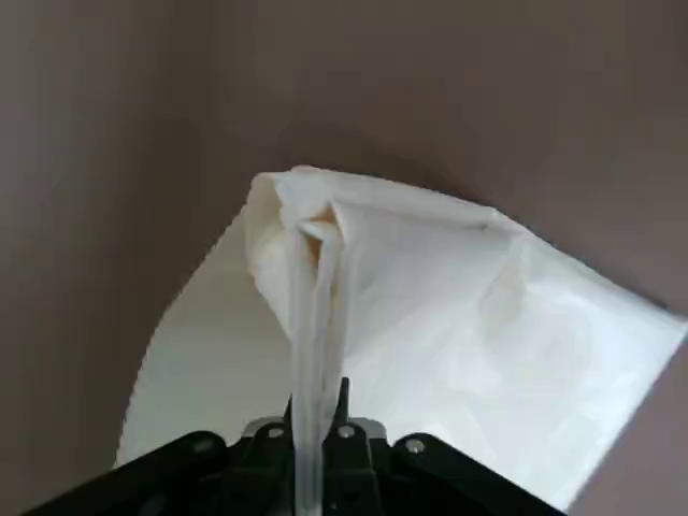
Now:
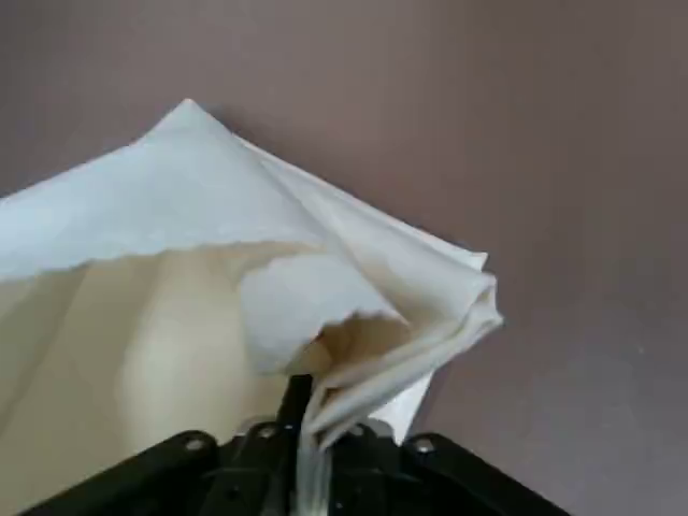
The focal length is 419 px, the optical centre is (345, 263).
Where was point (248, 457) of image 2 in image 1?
on the gripper
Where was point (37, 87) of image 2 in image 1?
[325, 133]
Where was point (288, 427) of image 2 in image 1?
on the gripper
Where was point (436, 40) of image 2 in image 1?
[659, 89]
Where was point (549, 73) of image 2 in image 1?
out of view
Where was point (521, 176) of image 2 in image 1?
out of view
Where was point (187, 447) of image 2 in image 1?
on the gripper
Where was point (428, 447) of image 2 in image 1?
on the gripper
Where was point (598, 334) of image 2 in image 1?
out of view
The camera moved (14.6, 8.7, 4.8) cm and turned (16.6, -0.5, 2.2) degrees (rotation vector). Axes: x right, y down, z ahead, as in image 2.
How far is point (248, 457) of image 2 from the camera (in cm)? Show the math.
Match in image 1: it moves with the camera, so can't triangulate
Estimated depth ≈ 9.7 cm
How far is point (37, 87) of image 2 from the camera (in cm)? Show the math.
Match in image 1: (325, 133)
Lens distortion: small
Without the rotation = (325, 133) rotated by (-16.6, 0.5, -2.2) degrees = (327, 259)
Parallax in x = 327 − 37 = 290 px
Pixels from centre = 327 − 345 = -18 px
Depth = (focal length × move right − pixels from centre × move ahead) / parallax = (419 × 14.6 − (-18) × 4.8) / 290 = (6117.4 − (-86.4)) / 290 = 6203.8 / 290 = 21.4 cm
